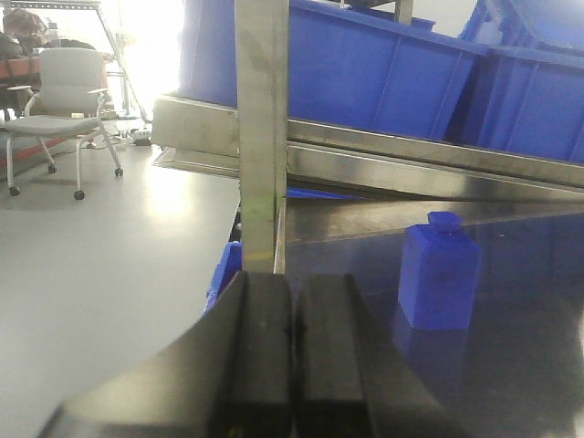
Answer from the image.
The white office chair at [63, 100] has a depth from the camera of 286.0 centimeters.
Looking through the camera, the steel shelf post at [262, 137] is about 59.2 centimeters away.
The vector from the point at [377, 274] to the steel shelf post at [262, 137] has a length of 25.2 centimeters.
